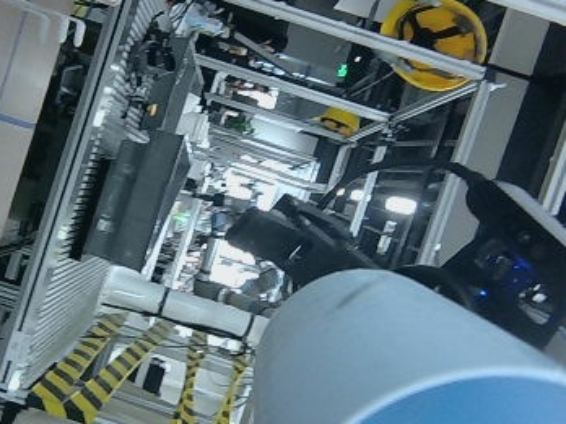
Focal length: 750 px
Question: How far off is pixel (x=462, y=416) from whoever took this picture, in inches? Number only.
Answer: 7.7

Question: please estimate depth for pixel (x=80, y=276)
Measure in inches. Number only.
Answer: 95.3

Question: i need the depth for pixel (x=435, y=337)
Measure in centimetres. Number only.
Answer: 15.0

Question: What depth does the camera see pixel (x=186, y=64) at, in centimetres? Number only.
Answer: 242.9

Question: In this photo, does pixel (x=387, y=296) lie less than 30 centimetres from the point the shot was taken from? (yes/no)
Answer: Yes.

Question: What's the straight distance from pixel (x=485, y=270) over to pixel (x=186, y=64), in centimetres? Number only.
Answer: 209.4

